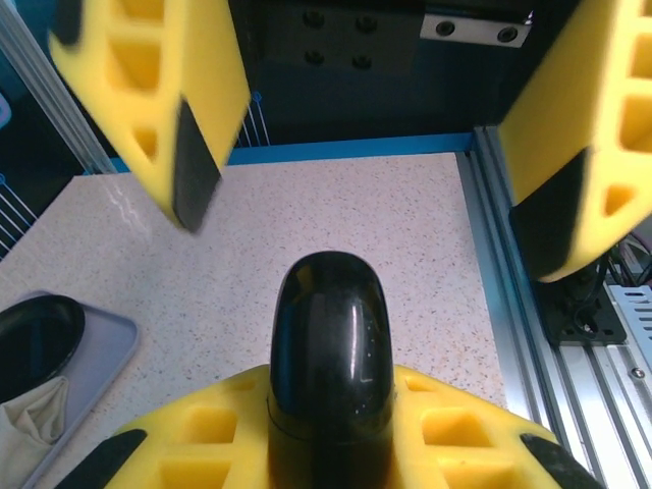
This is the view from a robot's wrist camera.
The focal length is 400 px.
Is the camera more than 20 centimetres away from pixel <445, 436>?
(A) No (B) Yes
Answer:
A
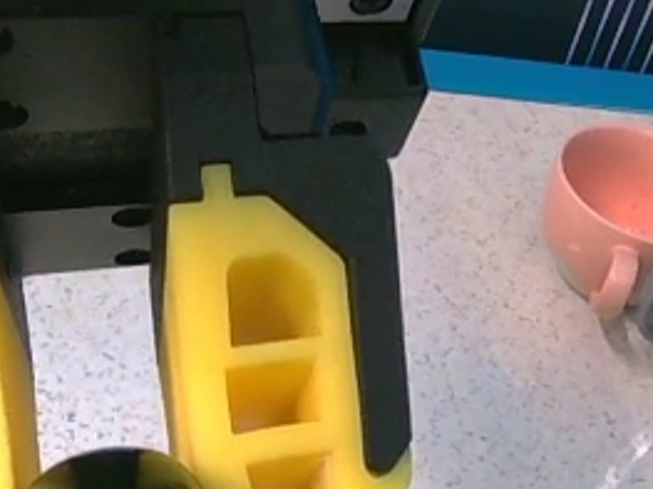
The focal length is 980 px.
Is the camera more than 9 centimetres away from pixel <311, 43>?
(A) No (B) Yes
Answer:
B
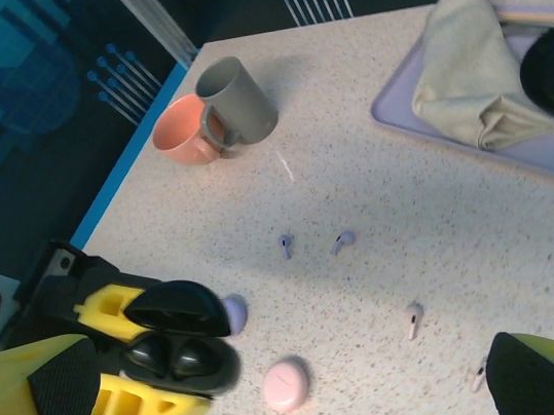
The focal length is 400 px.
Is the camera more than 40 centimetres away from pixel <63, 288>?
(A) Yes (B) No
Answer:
B
